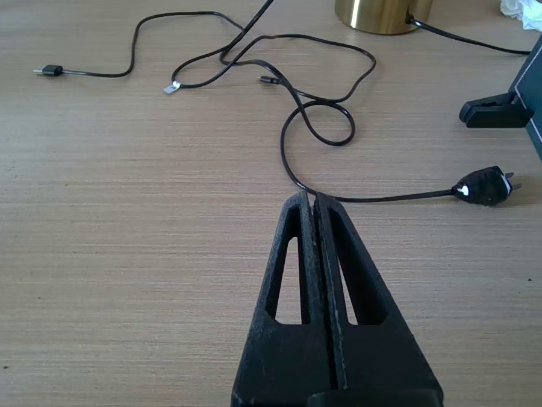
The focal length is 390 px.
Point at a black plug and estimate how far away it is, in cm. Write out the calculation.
Location: (485, 189)
Endpoints: (477, 171), (494, 204)
Size in pixels = √((494 - 477)² + (204 - 171)²) = 37 px
Real size ≈ 3.2 cm
Distance from the camera = focal length · real size / size in pixels = 390 · 3.2 / 37 = 33.7 cm
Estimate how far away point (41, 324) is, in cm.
28.0
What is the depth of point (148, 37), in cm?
48.1
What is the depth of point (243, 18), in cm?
50.0
